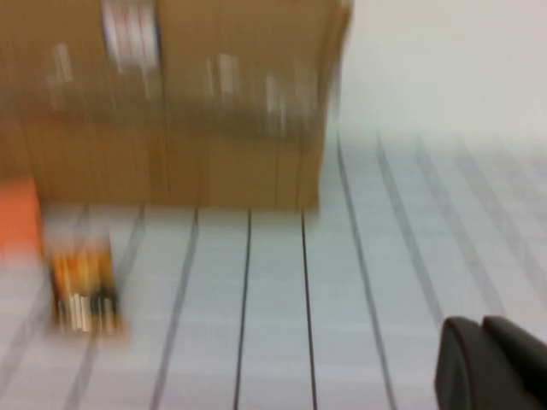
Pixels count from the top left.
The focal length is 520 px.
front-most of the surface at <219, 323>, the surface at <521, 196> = the surface at <219, 323>
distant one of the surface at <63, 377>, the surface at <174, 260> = the surface at <174, 260>
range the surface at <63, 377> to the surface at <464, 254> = 33.8 cm
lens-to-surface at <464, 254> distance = 46.4 cm
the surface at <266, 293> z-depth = 40.4 cm
